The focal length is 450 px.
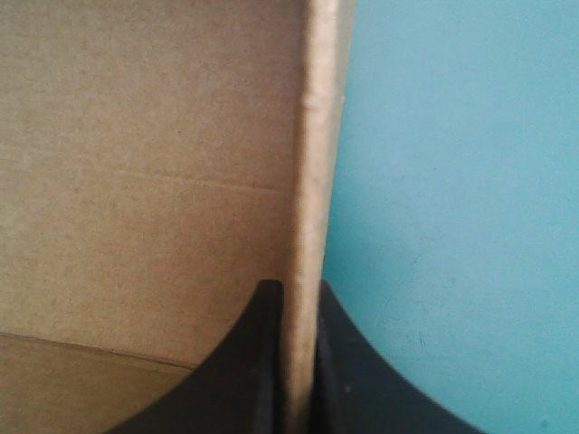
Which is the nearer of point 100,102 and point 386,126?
point 100,102

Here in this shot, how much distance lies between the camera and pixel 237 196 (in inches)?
7.41

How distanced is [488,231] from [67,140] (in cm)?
21.6

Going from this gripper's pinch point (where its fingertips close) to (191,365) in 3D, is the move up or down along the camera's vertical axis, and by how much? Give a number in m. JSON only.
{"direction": "down", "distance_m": 0.042}

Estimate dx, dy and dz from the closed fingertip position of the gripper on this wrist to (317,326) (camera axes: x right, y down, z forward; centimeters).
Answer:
(0.5, -0.5, -3.0)

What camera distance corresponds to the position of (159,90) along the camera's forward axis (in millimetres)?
184

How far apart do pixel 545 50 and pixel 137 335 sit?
25.6cm

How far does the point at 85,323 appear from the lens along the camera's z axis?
7.96 inches

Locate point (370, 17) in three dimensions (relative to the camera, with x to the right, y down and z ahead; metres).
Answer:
(0.047, -0.102, 0.258)

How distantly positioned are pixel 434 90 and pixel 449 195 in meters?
0.060

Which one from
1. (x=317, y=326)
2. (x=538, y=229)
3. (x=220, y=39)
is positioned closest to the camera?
(x=317, y=326)

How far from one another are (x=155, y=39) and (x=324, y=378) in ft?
0.498

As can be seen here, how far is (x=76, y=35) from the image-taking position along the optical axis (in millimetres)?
183

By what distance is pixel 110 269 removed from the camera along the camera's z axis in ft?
0.647

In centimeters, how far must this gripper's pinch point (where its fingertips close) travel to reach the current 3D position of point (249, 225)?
7.2

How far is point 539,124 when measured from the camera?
24.8 cm

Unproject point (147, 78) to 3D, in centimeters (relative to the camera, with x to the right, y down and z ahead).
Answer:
(-5.7, -4.8, 18.3)

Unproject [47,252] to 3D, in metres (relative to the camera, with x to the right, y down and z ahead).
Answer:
(-0.106, 0.025, 0.199)

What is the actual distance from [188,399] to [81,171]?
15.0 cm

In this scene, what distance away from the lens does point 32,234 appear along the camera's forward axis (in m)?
0.198

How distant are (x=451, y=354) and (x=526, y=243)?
0.242ft

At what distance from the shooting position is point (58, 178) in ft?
0.633

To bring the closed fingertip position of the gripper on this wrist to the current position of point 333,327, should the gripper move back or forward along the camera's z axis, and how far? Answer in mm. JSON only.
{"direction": "back", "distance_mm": 29}

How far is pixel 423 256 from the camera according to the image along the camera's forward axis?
0.825 feet

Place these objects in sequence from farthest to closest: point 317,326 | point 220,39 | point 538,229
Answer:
point 538,229
point 220,39
point 317,326

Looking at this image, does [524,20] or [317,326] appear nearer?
[317,326]

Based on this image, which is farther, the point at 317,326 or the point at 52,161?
the point at 52,161
